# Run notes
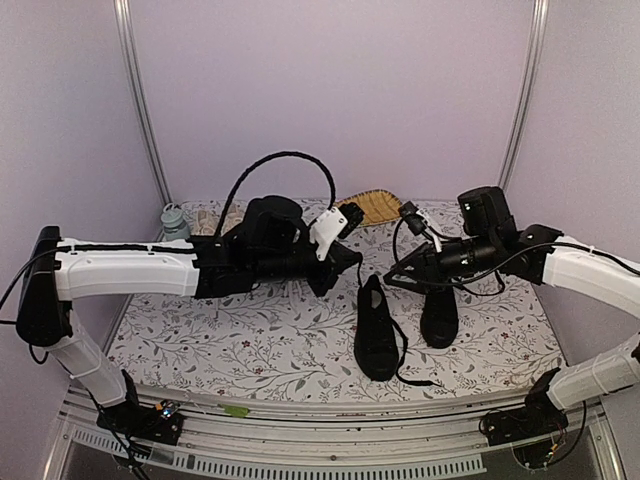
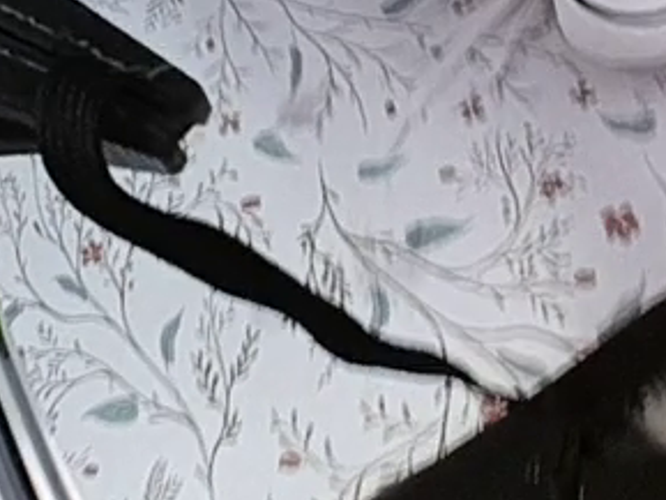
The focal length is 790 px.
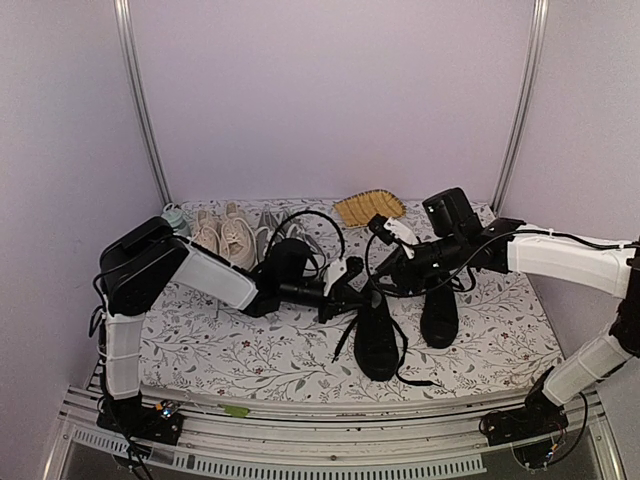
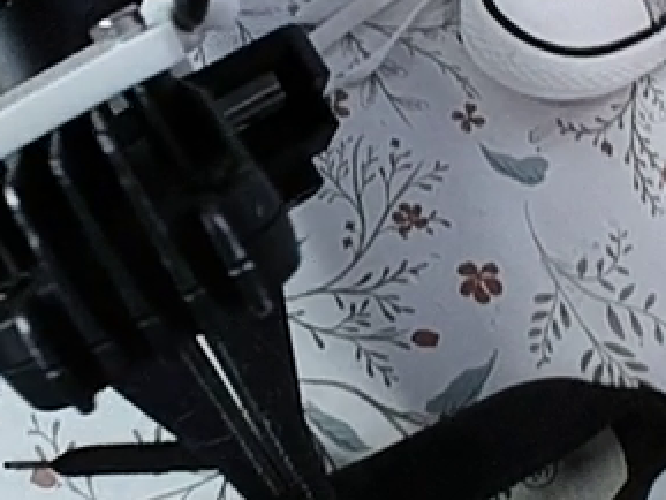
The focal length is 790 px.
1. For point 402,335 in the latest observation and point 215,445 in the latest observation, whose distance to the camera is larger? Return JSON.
{"estimate": "point 402,335 in the latest observation"}
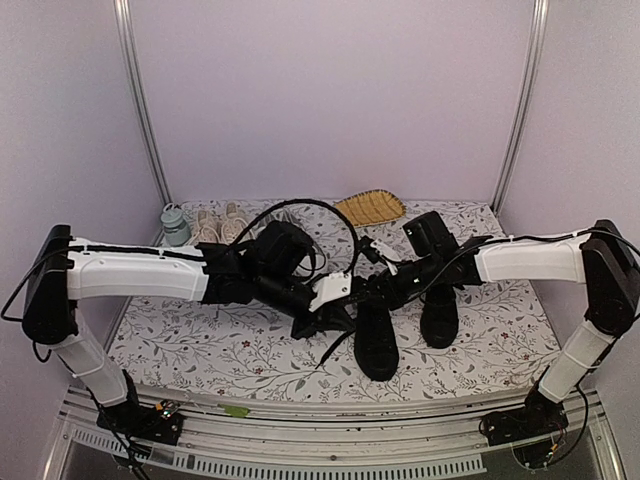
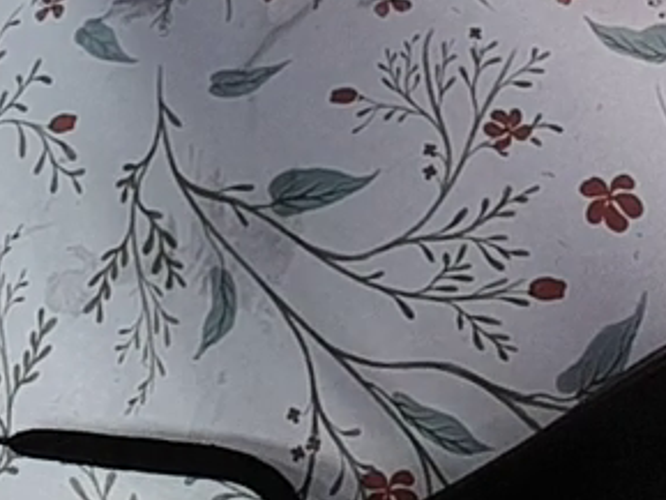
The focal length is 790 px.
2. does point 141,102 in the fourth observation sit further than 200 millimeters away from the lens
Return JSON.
{"estimate": false}
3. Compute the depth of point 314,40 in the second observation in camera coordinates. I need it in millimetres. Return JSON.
{"estimate_mm": 425}
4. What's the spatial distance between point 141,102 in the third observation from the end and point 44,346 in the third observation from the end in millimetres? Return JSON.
{"estimate_mm": 28}
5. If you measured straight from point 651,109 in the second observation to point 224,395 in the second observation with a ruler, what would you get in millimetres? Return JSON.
{"estimate_mm": 236}
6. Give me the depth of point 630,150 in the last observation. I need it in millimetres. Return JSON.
{"estimate_mm": 203}
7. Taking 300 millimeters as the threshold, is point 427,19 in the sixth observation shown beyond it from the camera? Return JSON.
{"estimate": false}
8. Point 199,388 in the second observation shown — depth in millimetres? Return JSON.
{"estimate_mm": 362}
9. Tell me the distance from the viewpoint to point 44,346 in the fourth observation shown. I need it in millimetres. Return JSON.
{"estimate_mm": 70}
